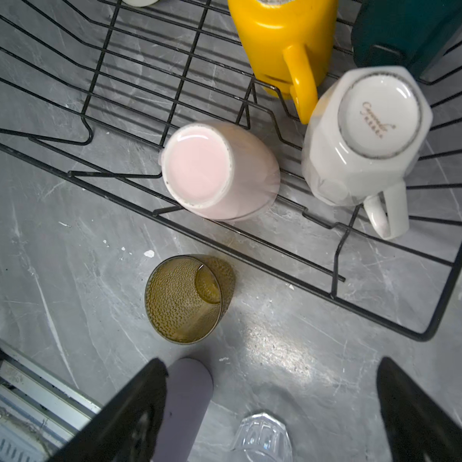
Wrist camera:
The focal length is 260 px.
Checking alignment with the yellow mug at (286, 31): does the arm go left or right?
right

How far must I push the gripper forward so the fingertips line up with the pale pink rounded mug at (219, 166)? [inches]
The pale pink rounded mug at (219, 166) is 4.1in ahead.

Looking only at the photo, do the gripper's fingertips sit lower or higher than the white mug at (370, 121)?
The gripper's fingertips are lower in the photo.

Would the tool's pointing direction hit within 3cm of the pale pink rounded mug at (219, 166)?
No.

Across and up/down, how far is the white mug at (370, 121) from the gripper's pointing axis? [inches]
To center the white mug at (370, 121) on the tool axis, the gripper moves 2.3in right and 2.8in up.

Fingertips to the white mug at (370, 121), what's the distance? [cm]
approx 13.2cm

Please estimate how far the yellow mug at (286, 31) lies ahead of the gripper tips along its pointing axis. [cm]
Approx. 14.7cm.

